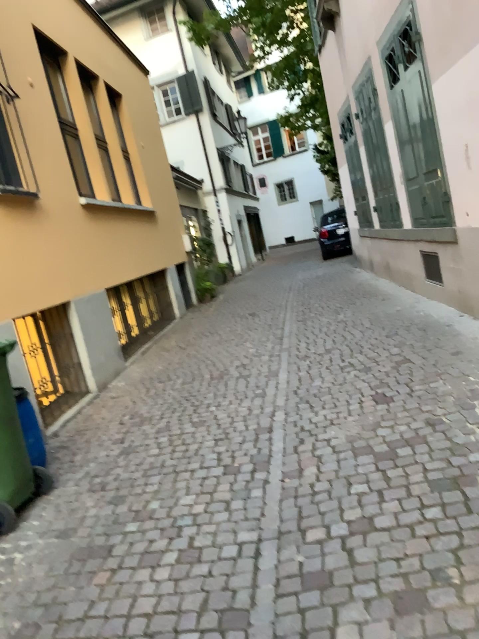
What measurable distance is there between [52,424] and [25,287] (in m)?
1.25

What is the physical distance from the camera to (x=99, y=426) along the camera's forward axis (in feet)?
14.5

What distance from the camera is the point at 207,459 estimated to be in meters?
3.35

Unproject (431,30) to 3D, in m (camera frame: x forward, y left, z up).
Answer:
(4.19, -1.52, 2.22)

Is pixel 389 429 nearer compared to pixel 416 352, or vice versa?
pixel 389 429

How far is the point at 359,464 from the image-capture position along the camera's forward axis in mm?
2832

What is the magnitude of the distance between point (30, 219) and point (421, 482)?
3.94 metres

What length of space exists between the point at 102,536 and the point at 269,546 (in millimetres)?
900

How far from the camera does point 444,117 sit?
4.51 m

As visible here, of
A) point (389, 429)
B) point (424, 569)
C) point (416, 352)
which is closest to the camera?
point (424, 569)

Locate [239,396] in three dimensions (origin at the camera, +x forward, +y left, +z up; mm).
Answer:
(4492, -10, -711)

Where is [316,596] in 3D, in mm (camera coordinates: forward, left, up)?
(1946, -287, -1037)

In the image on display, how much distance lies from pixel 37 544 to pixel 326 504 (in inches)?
58.4

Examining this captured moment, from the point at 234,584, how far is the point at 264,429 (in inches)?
62.4

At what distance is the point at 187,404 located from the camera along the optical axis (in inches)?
179

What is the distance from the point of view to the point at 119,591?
87.0 inches

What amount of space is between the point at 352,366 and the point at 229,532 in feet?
7.79

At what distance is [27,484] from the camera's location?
3.15 meters

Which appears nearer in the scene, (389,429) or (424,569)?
(424,569)

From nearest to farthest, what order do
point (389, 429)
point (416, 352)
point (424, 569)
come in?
point (424, 569)
point (389, 429)
point (416, 352)

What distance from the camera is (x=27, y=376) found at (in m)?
4.00

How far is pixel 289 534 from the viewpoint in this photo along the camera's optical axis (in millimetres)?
2371
